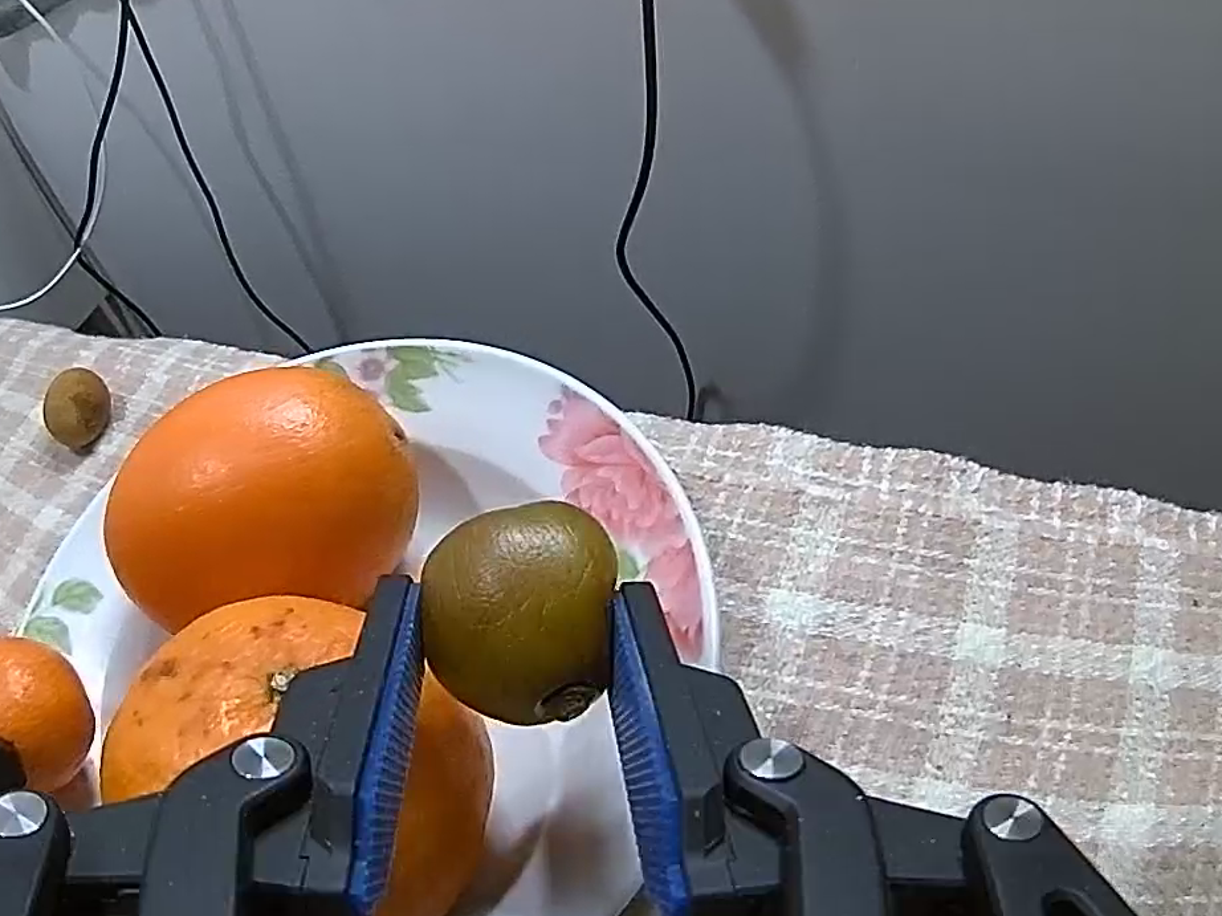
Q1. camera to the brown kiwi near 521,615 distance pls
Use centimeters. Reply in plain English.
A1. From the lens, the brown kiwi near 521,615 is about 10.9 centimeters away.

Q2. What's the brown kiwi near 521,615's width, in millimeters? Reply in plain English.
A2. The real-world width of the brown kiwi near 521,615 is close to 27 millimeters.

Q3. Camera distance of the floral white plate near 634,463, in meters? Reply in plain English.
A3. In camera coordinates, the floral white plate near 634,463 has a depth of 0.179 meters.

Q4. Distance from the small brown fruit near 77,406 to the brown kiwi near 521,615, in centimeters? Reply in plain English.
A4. The small brown fruit near 77,406 lies at a distance from the brown kiwi near 521,615 of about 23.6 centimeters.

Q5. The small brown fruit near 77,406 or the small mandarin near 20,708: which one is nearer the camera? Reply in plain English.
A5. Looking at the small brown fruit near 77,406 and the small mandarin near 20,708, what sits nearer the lens is the small mandarin.

